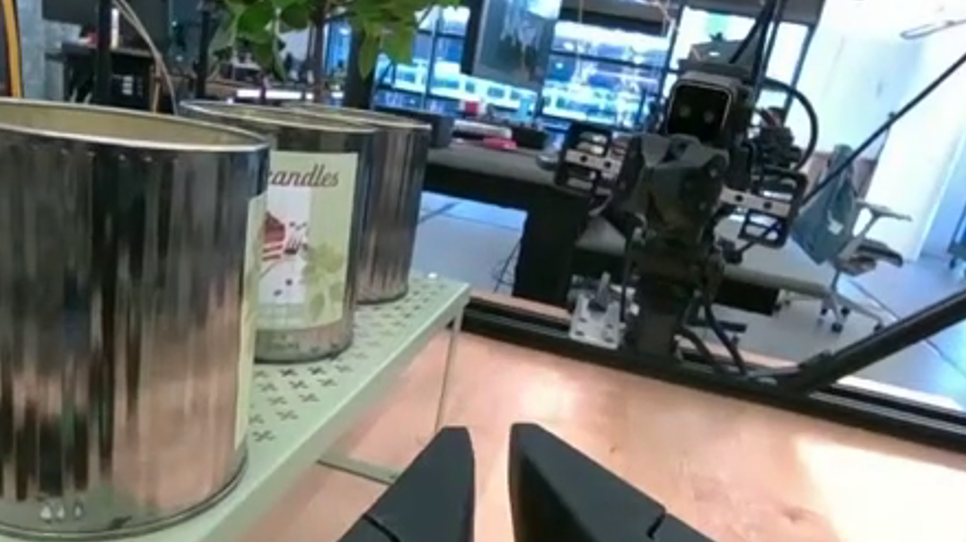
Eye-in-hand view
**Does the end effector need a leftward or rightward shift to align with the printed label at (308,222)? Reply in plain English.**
left

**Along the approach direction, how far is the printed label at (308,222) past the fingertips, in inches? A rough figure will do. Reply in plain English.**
6 in forward.

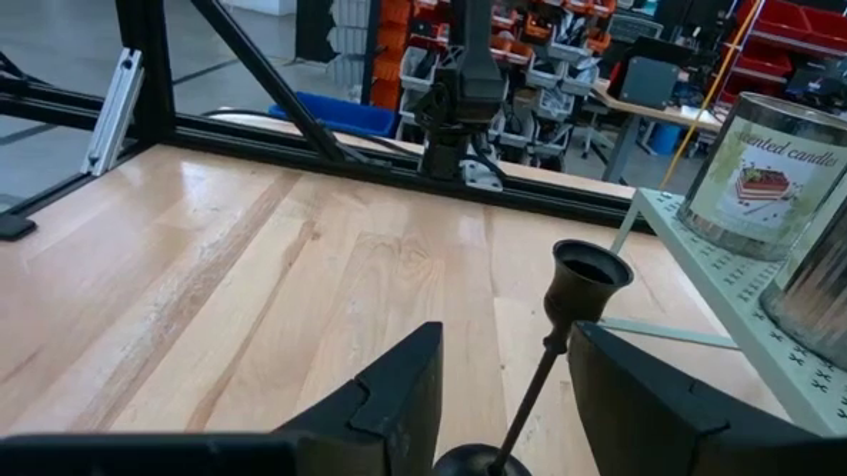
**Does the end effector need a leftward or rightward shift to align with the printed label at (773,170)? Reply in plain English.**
right

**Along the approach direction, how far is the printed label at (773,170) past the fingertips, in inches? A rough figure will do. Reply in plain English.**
7 in forward.

